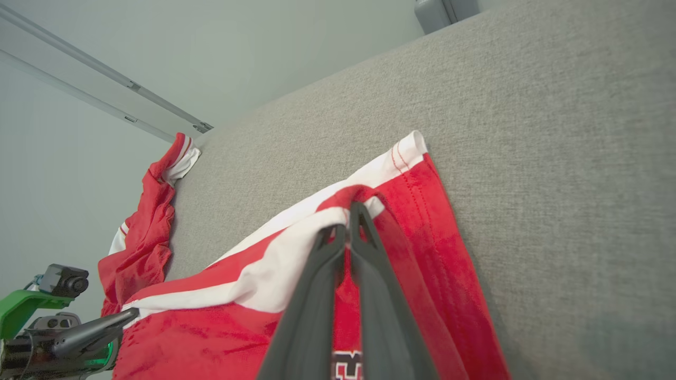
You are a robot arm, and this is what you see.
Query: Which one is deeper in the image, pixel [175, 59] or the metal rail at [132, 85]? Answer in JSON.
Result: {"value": "metal rail at [132, 85]"}
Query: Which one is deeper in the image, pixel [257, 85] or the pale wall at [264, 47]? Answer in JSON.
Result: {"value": "pixel [257, 85]"}
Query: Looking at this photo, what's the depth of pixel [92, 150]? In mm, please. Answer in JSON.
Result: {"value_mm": 805}
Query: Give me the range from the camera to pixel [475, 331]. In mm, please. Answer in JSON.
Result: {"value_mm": 109}
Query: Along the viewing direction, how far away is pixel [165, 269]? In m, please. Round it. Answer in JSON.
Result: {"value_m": 0.35}
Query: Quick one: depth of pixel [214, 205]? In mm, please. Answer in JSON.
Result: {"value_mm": 319}
